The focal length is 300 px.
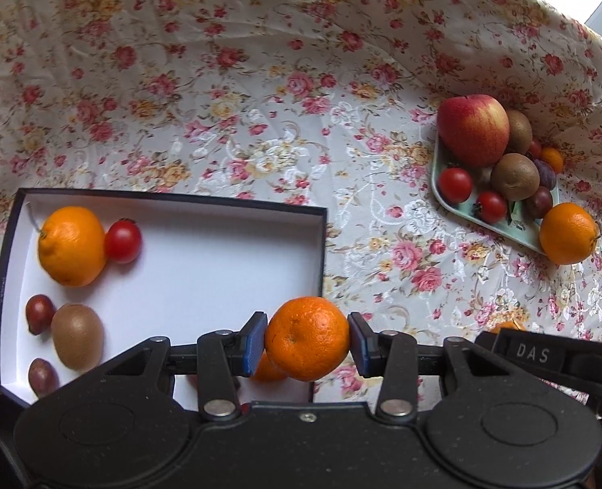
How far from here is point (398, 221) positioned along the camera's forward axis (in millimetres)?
262

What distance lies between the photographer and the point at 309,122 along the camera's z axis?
285 millimetres

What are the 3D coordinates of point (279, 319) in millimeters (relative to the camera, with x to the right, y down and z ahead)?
(-10, 35, 136)

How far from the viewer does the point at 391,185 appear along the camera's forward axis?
0.271m

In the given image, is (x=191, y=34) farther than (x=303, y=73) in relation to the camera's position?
No

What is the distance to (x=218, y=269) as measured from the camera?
239 millimetres

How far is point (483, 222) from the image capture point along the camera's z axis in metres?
0.255

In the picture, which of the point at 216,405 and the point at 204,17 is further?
the point at 204,17

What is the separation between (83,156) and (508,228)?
47.6cm

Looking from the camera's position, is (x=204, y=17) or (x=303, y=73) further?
(x=303, y=73)

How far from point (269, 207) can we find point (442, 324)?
17.9 cm

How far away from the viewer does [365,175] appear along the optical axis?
27.2cm

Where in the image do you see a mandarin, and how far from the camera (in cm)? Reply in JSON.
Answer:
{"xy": [307, 337], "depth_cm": 12.6}

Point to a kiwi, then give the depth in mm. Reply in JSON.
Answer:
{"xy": [77, 336], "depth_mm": 180}

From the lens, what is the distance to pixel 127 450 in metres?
0.041

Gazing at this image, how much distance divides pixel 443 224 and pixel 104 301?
0.324 m

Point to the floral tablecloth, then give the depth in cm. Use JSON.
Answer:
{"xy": [226, 108], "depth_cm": 28.1}

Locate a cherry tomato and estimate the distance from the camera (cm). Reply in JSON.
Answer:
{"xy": [122, 241], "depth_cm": 21.5}

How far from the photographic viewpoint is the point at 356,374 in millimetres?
226

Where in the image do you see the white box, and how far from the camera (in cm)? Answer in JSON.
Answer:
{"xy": [210, 269], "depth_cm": 23.9}

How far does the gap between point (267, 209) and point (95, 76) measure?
240mm

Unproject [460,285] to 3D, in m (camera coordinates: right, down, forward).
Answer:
(0.147, 0.038, 0.248)
